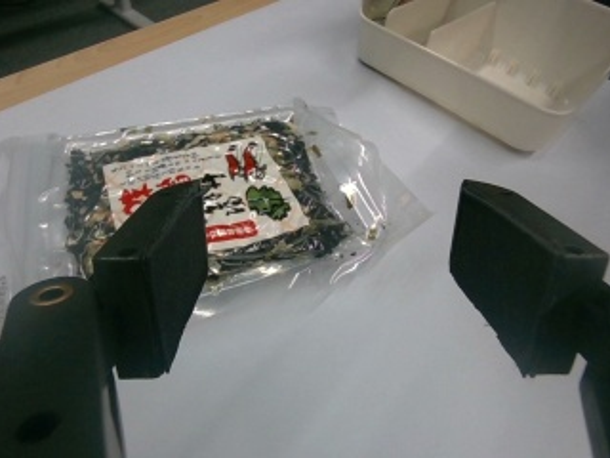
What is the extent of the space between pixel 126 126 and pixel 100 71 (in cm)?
8.7

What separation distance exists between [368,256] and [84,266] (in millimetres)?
174

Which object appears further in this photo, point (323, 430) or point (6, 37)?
point (6, 37)

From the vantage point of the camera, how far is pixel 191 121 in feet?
1.091

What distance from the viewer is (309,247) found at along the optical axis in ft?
0.867

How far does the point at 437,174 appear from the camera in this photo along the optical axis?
349mm

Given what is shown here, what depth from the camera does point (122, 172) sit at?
0.289 meters

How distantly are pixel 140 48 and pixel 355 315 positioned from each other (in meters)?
0.363

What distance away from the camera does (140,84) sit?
0.377 metres

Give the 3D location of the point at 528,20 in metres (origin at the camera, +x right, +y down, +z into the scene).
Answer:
(0.231, -0.216, 0.424)

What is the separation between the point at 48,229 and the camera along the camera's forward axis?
0.255 m

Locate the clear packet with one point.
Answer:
(206,205)

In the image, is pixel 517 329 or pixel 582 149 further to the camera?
pixel 582 149

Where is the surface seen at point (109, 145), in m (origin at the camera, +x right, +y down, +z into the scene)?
(-0.145, -0.062, 0.307)

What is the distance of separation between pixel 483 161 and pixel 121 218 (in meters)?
0.300

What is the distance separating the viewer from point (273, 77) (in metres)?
0.411

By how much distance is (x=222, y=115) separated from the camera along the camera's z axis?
13.51 inches

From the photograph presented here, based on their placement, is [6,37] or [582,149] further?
[6,37]
